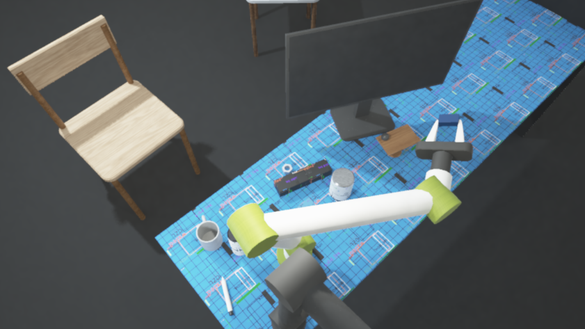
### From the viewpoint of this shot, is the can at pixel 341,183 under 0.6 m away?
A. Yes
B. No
B

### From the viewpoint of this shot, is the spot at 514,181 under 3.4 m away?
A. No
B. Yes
B

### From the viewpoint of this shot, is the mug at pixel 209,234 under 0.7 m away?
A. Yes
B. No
B

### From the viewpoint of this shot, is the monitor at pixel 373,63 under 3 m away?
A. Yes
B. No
A

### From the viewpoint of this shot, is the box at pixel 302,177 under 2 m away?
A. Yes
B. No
A

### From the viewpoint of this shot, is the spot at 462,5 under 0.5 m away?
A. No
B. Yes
A

